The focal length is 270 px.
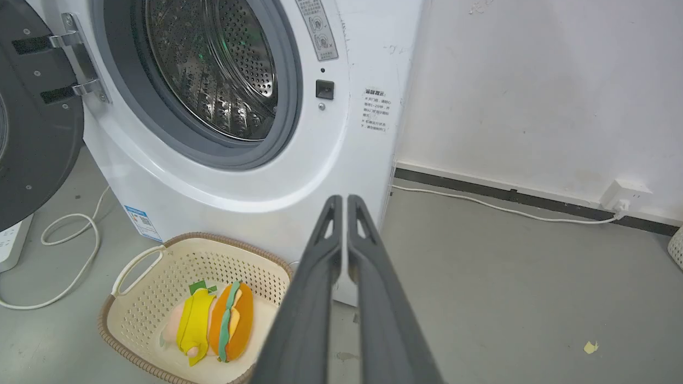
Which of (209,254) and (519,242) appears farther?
(519,242)

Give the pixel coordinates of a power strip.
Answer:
(5, 244)

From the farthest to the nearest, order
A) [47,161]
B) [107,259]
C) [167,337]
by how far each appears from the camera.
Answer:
[107,259], [167,337], [47,161]

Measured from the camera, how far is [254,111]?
0.479m

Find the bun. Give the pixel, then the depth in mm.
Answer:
[235, 321], 485 mm

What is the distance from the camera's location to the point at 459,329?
23.36 inches

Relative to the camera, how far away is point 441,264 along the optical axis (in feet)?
2.368

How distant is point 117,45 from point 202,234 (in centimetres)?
36.2

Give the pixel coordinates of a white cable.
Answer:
[44,239]

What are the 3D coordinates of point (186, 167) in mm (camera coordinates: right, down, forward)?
(-293, -46, 498)

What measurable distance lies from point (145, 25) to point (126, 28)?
3.9 centimetres

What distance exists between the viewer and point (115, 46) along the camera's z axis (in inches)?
15.38

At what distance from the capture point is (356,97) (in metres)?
0.300

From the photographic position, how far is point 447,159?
0.901 meters

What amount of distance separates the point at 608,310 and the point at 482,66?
0.690m

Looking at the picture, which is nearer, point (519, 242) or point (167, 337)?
point (167, 337)

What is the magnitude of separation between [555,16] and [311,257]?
33.38 inches

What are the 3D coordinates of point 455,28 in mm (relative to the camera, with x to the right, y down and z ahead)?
(293, -424, 679)

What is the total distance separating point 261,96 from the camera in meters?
0.457

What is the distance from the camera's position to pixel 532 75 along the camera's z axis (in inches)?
26.94
